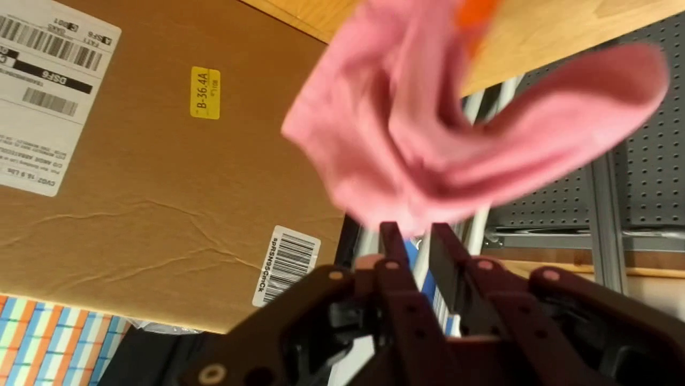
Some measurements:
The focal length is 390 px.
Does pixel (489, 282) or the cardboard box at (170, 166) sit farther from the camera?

I think the cardboard box at (170, 166).

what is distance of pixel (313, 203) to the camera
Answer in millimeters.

Close to 399 millimeters.

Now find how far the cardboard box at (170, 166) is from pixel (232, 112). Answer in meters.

About 0.076 meters apart.

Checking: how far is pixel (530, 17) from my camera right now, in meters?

About 0.334 meters.

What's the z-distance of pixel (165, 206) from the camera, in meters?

Depth: 0.336 meters.

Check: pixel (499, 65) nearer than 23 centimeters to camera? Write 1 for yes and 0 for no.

0

